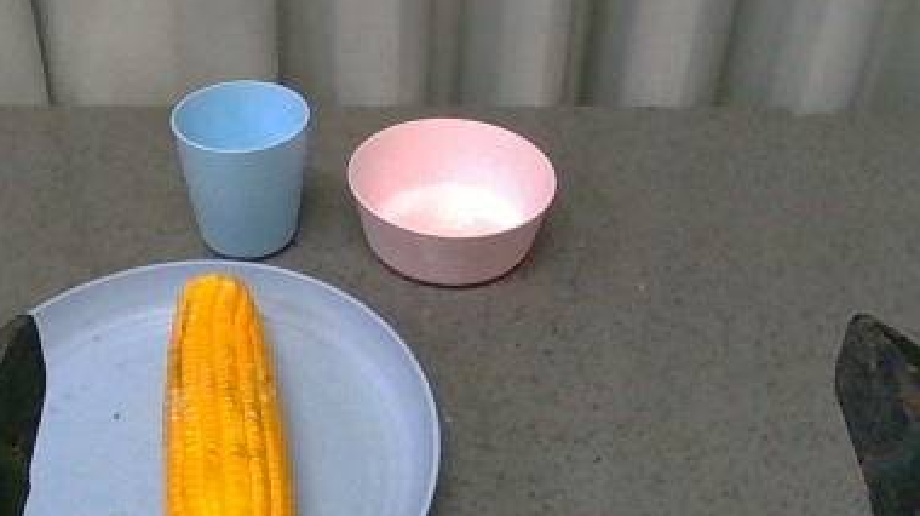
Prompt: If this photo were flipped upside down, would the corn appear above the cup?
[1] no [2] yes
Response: [2]

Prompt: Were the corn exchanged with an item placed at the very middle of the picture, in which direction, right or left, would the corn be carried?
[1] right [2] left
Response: [1]

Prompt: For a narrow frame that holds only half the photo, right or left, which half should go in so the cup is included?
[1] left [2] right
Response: [1]

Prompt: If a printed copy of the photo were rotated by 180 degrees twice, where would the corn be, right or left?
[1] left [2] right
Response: [1]

